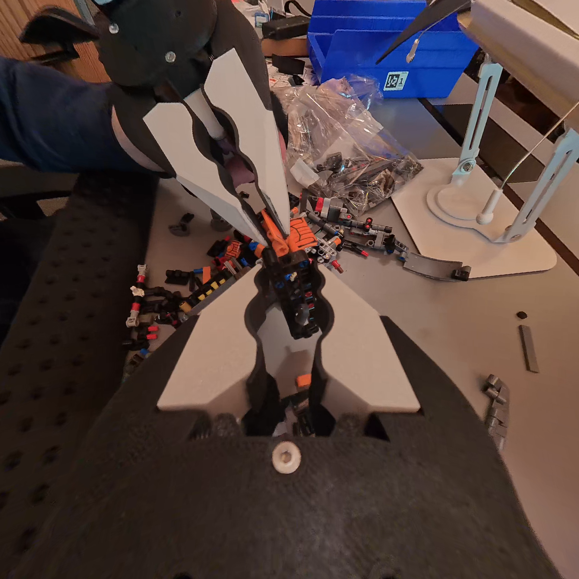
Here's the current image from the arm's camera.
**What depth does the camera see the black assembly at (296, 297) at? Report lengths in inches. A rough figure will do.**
Around 5 inches

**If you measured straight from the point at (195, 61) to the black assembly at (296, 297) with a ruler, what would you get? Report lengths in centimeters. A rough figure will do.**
Around 14 centimeters

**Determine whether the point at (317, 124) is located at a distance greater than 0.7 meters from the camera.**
No

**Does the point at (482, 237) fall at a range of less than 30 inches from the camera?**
Yes

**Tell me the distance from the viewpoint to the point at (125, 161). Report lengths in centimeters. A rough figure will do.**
Around 30 centimeters

